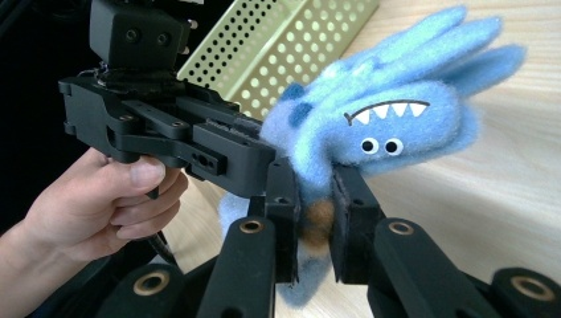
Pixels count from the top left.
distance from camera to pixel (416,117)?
approximately 8.1 cm
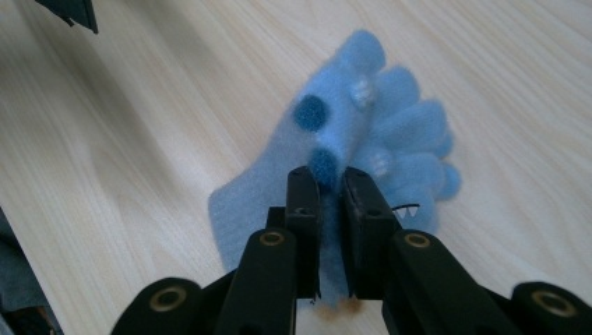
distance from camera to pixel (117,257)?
approximately 18.1 cm
